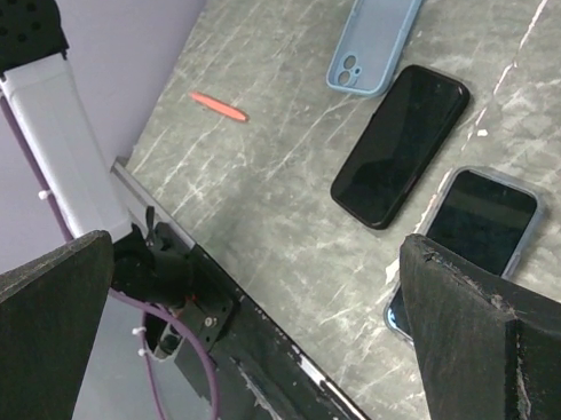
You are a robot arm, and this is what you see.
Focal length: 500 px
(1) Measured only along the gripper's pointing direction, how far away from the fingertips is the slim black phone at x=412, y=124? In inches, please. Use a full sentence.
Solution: The approach depth from the fingertips to the slim black phone at x=412, y=124 is about 9.8 in.
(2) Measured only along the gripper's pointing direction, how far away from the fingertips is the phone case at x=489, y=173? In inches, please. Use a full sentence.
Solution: The approach depth from the fingertips to the phone case at x=489, y=173 is about 7.2 in.
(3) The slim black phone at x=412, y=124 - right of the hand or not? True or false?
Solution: True
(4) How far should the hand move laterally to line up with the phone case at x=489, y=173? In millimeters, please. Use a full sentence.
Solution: Relative to the jaws, the side-to-side position of the phone case at x=489, y=173 is 180 mm to the right.
